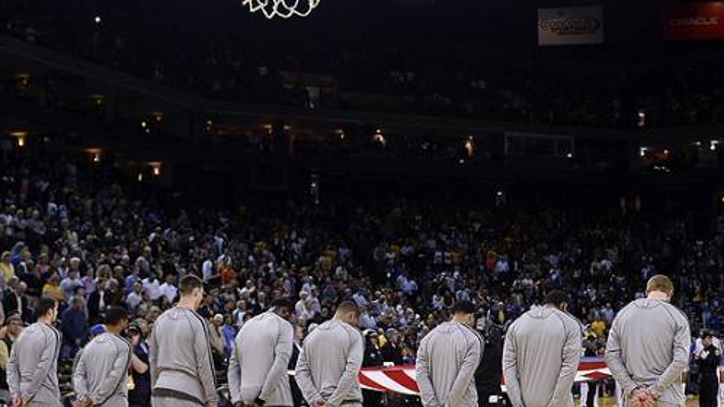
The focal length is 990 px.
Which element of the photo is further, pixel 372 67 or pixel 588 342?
pixel 372 67

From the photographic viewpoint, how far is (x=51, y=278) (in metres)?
18.9

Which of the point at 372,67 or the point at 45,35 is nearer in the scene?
the point at 45,35

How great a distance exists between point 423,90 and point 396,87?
1130mm

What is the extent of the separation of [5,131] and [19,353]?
23.9 m

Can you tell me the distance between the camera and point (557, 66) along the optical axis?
4334 cm

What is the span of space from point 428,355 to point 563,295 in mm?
1235

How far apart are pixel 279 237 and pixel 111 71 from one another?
23.9 ft

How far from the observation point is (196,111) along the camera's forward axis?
118ft

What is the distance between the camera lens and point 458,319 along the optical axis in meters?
8.29

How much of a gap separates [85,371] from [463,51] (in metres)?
34.5

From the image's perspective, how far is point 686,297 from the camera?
32.9m

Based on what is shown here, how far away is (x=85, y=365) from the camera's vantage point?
32.5 ft

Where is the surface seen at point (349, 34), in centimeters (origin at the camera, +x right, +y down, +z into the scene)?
(-45, -687, 4070)

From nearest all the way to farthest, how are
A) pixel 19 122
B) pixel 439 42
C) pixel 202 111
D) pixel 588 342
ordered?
pixel 588 342
pixel 19 122
pixel 202 111
pixel 439 42

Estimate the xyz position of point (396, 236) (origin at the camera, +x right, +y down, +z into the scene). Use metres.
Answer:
(1.28, 1.21, 36.61)

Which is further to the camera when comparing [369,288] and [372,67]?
[372,67]

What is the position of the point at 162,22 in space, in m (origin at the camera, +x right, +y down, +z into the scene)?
(-7.08, -6.47, 36.72)

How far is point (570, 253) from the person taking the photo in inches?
1439

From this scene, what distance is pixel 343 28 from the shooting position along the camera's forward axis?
1598 inches

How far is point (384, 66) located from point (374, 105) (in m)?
2.10

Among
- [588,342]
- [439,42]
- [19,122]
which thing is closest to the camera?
[588,342]

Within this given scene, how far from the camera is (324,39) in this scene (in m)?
40.2
